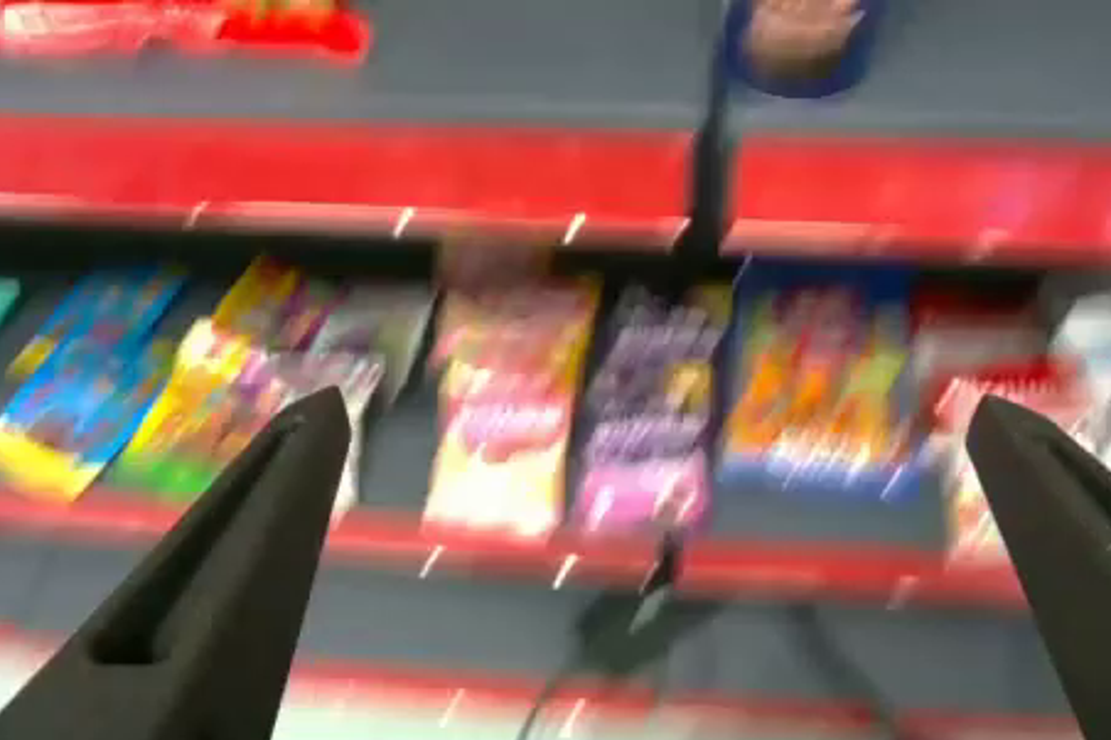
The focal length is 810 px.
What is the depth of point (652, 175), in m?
0.326
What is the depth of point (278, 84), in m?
0.347
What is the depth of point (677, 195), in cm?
32.9
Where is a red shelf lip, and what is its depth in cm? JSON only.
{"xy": [569, 185], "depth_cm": 33.3}
